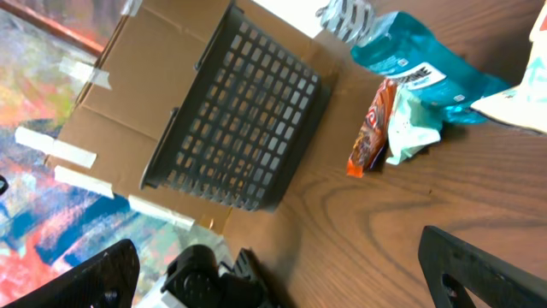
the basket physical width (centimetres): 26.4
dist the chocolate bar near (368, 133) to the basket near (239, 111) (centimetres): 26.9
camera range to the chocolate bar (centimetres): 35.1
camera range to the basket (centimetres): 53.9
